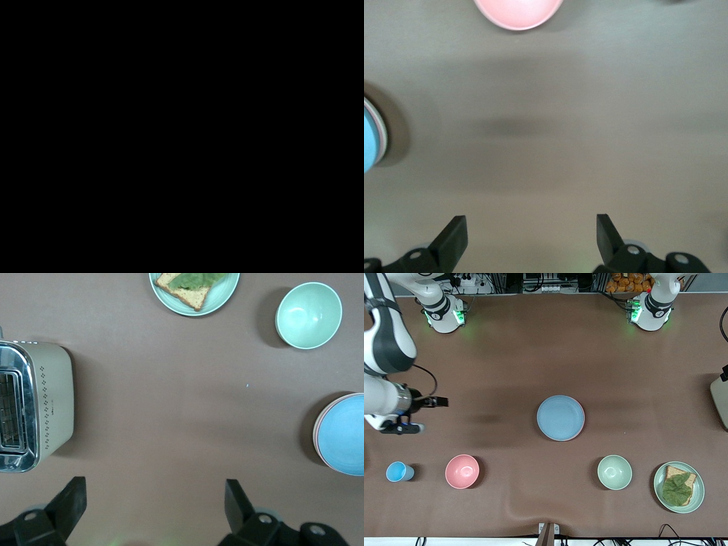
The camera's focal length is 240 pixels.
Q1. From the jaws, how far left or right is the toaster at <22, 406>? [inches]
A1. 10.3 inches to the left

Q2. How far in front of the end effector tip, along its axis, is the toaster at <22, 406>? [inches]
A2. 10.6 inches

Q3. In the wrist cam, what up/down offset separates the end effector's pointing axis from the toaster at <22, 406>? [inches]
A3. 1.2 inches up

